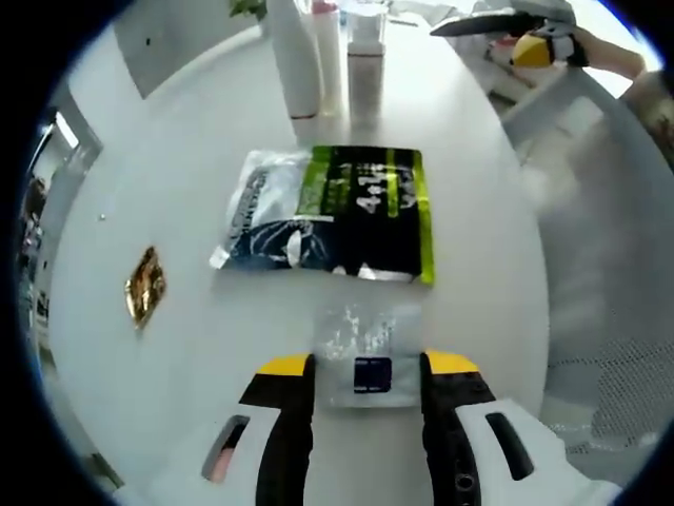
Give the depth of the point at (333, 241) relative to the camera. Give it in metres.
0.142 metres.
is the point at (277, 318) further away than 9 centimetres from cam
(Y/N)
Y.
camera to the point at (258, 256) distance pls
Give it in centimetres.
13.8 centimetres.
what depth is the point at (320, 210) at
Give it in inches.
5.9 inches.
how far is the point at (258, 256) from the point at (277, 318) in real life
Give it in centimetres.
4.3 centimetres.
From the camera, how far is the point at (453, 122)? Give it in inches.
7.9 inches.
